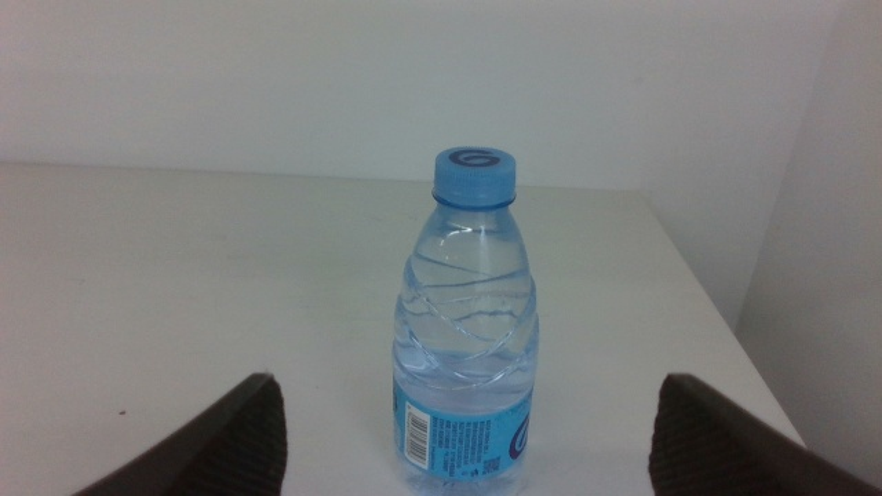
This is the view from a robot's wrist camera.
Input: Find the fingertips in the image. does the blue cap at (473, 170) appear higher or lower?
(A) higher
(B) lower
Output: A
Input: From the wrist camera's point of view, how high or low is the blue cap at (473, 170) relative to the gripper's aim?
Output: up by 0.018 meters
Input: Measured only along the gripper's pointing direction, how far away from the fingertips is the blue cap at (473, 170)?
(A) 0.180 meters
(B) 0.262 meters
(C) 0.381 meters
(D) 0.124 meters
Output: D
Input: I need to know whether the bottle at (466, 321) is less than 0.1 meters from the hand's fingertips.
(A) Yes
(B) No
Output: B
